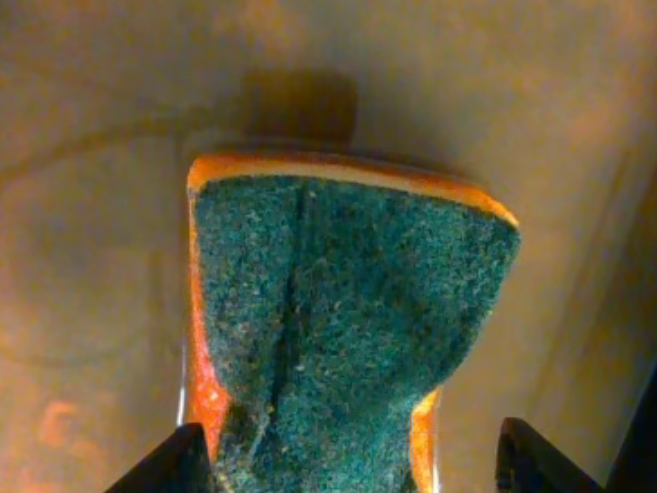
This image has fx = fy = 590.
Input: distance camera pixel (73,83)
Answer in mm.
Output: 109 millimetres.
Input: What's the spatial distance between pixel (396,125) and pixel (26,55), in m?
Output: 0.069 metres.
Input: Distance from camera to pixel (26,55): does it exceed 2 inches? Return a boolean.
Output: True
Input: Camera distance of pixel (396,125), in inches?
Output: 4.5 inches.
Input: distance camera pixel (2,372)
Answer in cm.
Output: 11.9 centimetres.
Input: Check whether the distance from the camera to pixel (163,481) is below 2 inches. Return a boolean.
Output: False
